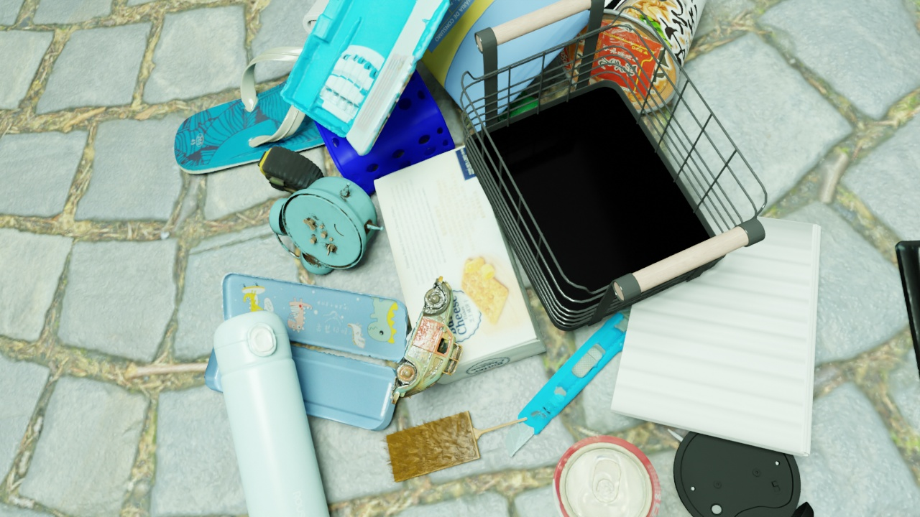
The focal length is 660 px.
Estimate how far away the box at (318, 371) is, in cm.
63.4
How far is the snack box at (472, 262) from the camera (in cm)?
62.2
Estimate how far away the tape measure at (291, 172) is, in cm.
69.8
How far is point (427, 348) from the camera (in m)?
0.523
